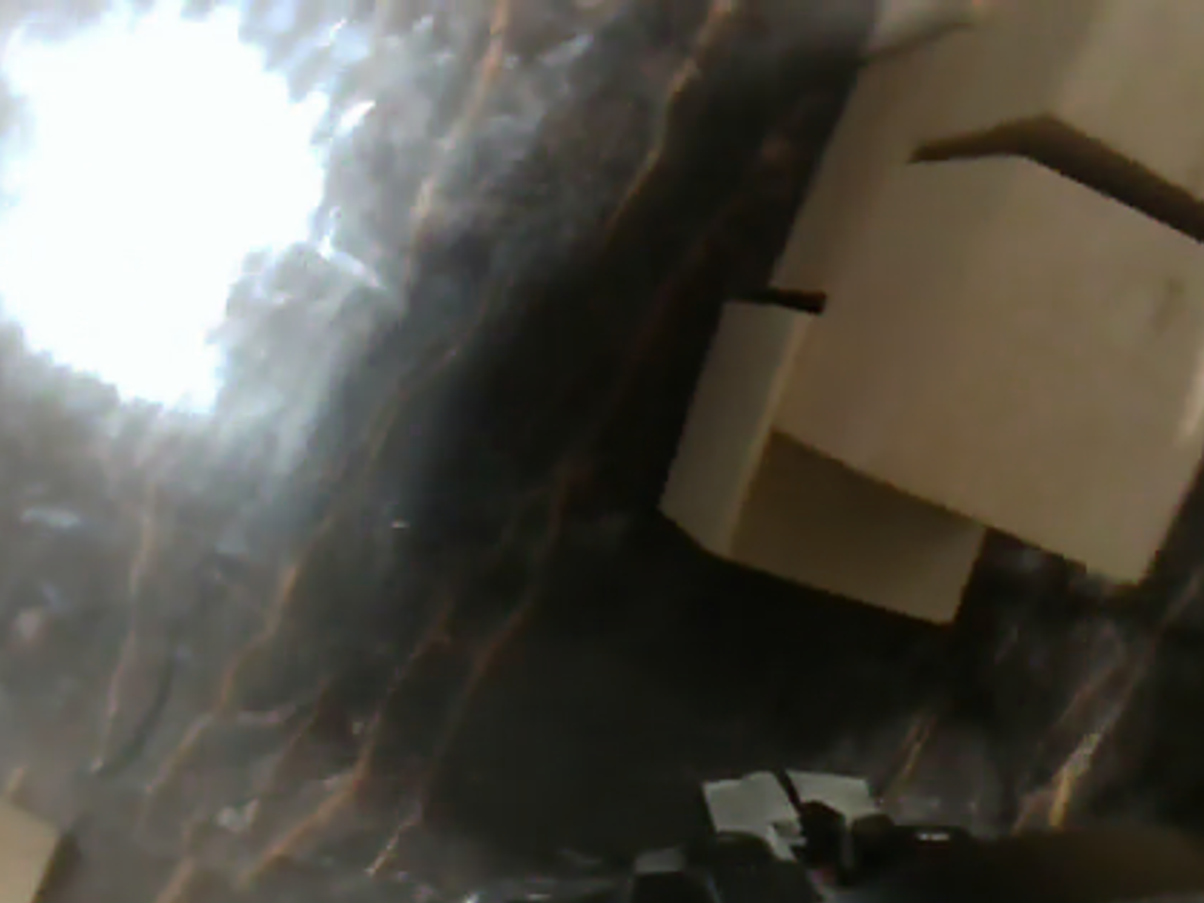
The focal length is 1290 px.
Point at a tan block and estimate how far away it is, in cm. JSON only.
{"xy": [1016, 385], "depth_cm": 19.2}
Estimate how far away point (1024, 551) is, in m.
0.305
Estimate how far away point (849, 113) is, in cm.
26.9
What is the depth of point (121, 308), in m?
0.261
